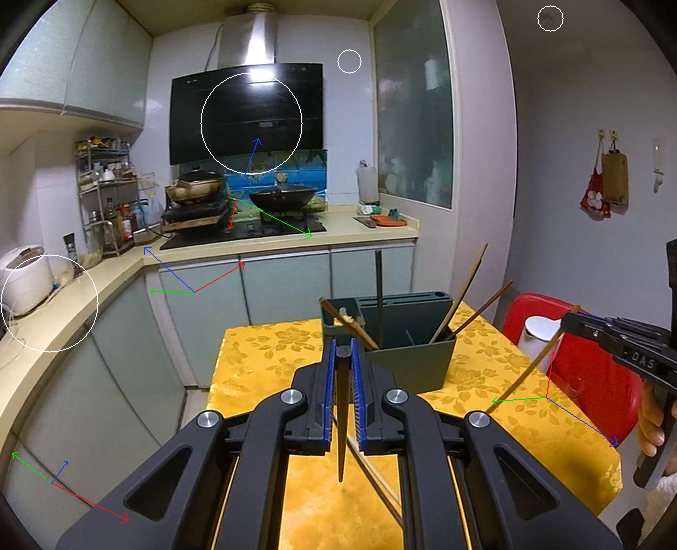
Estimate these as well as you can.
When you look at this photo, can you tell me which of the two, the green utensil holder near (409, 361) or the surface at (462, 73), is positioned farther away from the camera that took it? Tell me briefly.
The surface at (462, 73) is further.
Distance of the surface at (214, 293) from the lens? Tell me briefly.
1.006 metres, roughly.
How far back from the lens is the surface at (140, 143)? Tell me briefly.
Somewhere near 1.102 metres.
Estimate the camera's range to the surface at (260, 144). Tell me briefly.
It's roughly 1.217 metres from the lens.
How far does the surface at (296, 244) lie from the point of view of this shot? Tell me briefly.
1.021 metres, roughly.
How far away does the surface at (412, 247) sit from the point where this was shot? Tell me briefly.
The surface at (412, 247) sits about 1.149 metres away.
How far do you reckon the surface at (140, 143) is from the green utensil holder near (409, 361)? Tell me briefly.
Just about 1.735 metres.
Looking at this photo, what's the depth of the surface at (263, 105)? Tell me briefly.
I'd estimate 1.132 metres.
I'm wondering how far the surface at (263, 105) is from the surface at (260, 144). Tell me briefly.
Roughly 0.220 metres.
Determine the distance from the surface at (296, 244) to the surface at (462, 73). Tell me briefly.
About 0.909 metres apart.
